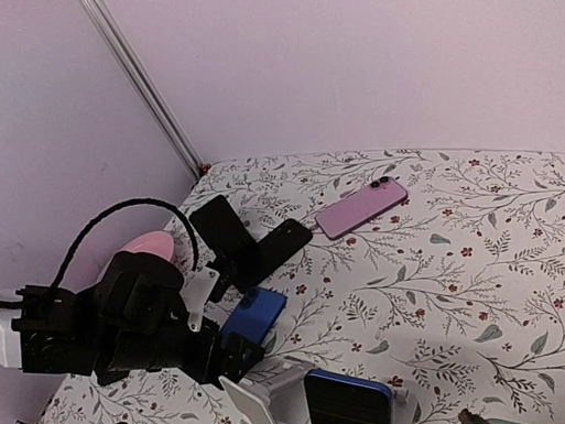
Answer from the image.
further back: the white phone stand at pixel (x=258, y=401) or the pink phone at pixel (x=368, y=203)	the pink phone
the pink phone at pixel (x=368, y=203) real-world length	14 centimeters
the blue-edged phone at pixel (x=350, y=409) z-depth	27 centimeters
